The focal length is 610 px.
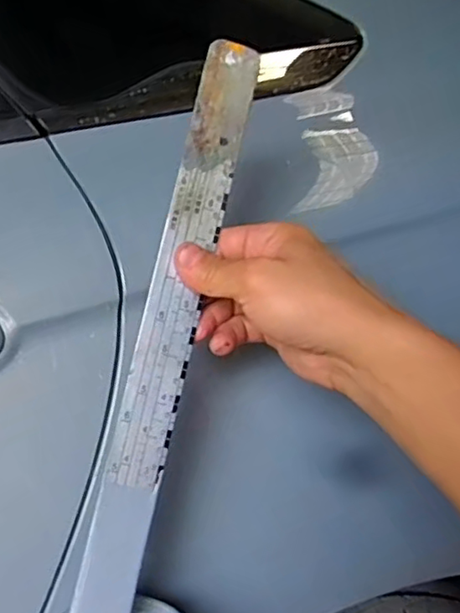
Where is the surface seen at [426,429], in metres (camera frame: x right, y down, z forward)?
(0.092, 0.058, 0.300)

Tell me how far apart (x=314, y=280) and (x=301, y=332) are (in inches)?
1.04

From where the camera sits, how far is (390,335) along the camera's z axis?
0.979 feet

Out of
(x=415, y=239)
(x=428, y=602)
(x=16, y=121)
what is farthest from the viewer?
(x=415, y=239)

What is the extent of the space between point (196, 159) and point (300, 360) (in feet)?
0.426

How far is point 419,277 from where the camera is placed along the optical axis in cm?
70.8

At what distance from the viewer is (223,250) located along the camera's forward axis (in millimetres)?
359

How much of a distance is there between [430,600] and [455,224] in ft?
1.224

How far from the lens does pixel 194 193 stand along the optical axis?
35.8cm

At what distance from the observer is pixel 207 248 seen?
0.359 m

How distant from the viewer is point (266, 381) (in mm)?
465

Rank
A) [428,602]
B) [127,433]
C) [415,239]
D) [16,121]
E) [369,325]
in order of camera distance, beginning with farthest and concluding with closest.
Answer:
[415,239], [428,602], [16,121], [127,433], [369,325]

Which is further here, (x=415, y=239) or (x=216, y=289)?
(x=415, y=239)

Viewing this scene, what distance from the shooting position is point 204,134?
0.364 meters

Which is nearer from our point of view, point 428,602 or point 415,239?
point 428,602

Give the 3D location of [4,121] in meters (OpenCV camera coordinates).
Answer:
(-0.165, -0.136, 0.441)

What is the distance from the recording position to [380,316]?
0.308m

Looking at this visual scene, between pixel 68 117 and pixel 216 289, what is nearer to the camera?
pixel 216 289

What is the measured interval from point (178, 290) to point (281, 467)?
0.198 m

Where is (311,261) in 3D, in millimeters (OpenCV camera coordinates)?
(41, -23, 324)

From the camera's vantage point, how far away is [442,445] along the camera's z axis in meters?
0.296

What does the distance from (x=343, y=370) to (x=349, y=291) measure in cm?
4.1

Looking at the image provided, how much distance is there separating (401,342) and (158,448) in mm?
142
